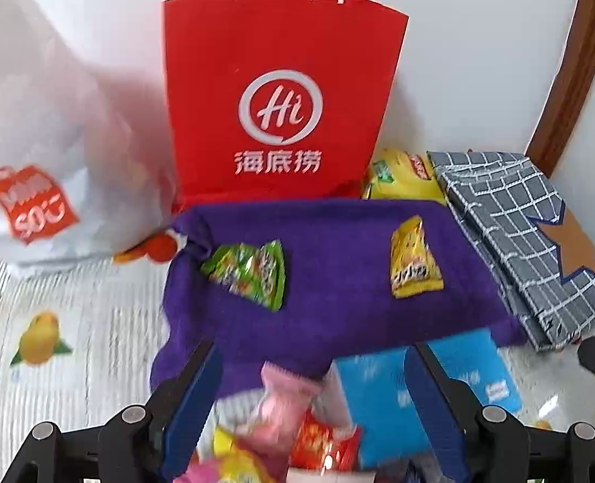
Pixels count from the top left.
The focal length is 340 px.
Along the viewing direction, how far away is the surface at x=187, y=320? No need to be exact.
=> 28 cm.
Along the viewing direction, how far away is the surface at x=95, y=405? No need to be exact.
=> 24 cm.
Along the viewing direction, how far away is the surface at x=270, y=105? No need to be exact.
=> 32 cm.
